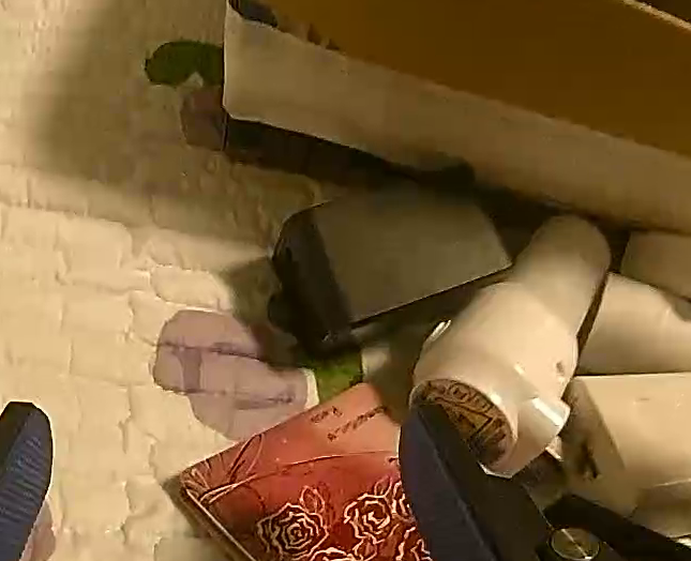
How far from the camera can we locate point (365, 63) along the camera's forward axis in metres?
0.180

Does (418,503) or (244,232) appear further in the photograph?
(244,232)

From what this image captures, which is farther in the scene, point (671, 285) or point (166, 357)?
point (671, 285)

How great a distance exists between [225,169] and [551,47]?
11.8 cm

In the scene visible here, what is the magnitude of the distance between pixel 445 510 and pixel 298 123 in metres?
0.140

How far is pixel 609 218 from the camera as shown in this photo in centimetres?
23.4

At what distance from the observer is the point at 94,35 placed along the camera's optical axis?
242mm

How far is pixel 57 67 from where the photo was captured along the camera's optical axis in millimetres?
227

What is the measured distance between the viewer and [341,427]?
179 millimetres

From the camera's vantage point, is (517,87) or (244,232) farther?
(244,232)

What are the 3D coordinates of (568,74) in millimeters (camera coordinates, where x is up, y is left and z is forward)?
(57, -65, 174)

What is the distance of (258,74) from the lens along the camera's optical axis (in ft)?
0.620

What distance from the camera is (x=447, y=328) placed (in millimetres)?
191

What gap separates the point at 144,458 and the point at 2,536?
0.245ft

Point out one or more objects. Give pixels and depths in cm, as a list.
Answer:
- open cardboard box (515, 18): 16.0 cm
- red rose-patterned case (333, 532): 14.8 cm
- white massage gun (515, 339): 18.2 cm
- black case (387, 264): 19.1 cm
- white charger block (655, 436): 17.1 cm

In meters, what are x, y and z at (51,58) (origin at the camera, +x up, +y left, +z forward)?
(0.087, 0.113, 0.229)

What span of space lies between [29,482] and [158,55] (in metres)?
0.194

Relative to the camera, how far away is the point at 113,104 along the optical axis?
22.6 cm
